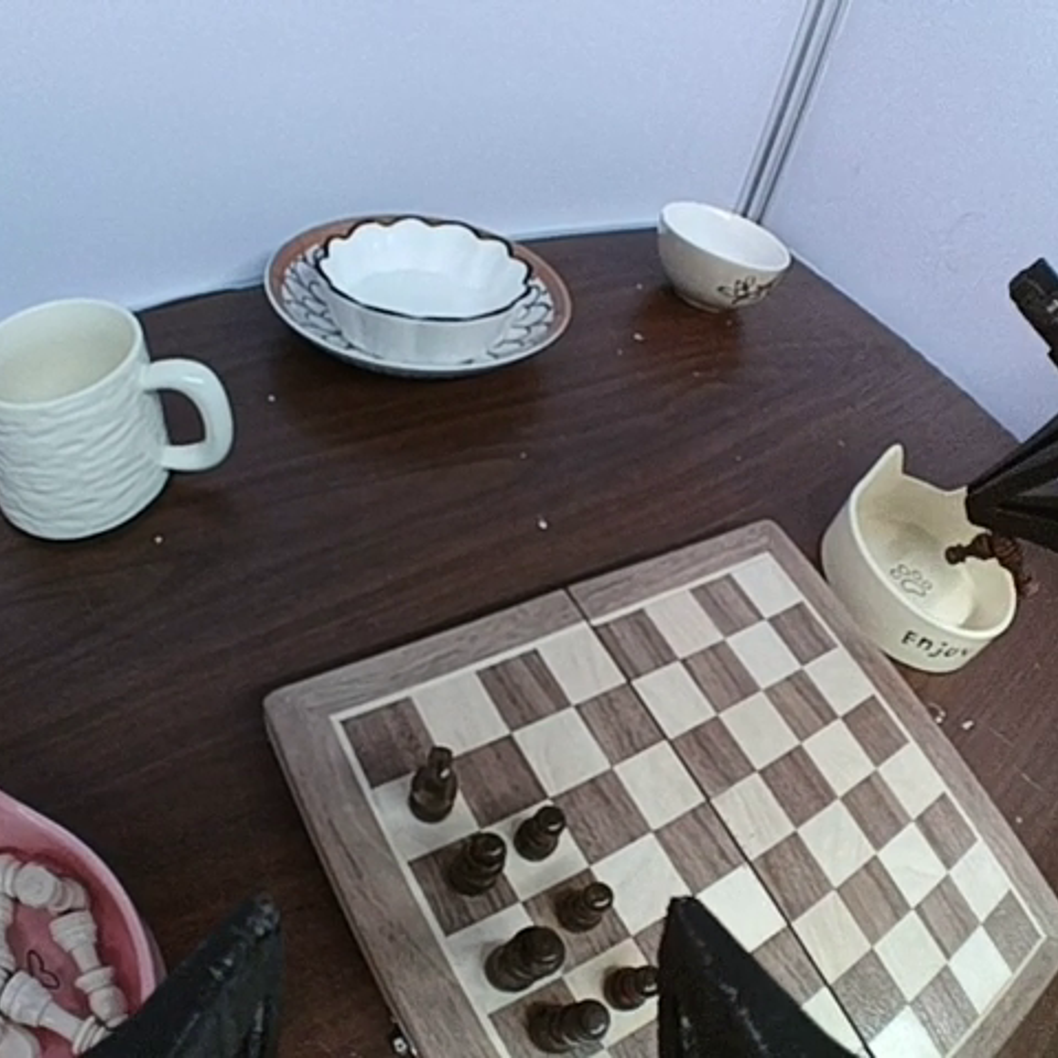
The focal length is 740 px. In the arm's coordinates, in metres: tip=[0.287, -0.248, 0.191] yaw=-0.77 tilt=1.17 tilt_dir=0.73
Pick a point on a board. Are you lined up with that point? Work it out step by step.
Board: at (693, 699)
Going straight down, the gripper lands at: (397, 1033)
Gap right in the picture ≈ 0.119 m
Gap up in the picture ≈ 0.137 m
Picture right, in the arm's axes = (cos(yaw), sin(yaw)) = (cos(-0.77), sin(-0.77)) = (0.718, -0.696)
Picture up, in the arm's axes = (-sin(yaw), cos(yaw)) = (0.696, 0.718)
Move = gap right · picture right + gap up · picture up = 0.119 · (0.718, -0.696) + 0.137 · (0.696, 0.718) = (0.181, 0.016) m
New position = tip + move = (0.287, -0.248) + (0.181, 0.016) = (0.468, -0.232) m
Distance to move = √(0.181² + 0.016²) = 0.182 m
Lined up (within 0.02 m)? 0.182 ≥ 0.02, so no
